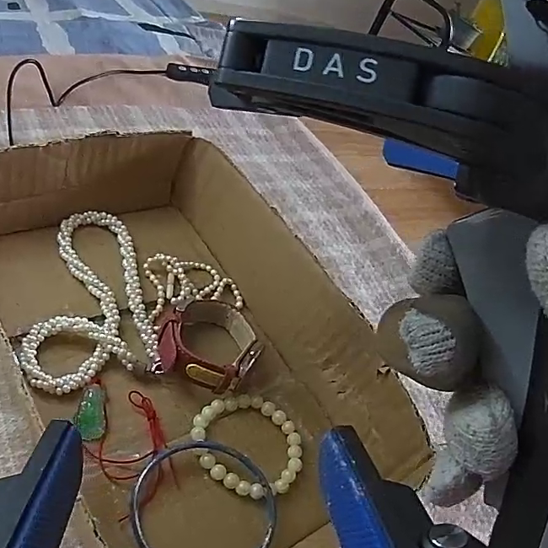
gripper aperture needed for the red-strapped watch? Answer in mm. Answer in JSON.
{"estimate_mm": 56}
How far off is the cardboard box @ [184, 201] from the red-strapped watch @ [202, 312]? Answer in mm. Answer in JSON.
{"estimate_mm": 98}
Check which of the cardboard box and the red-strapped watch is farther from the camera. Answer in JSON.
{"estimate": "cardboard box"}
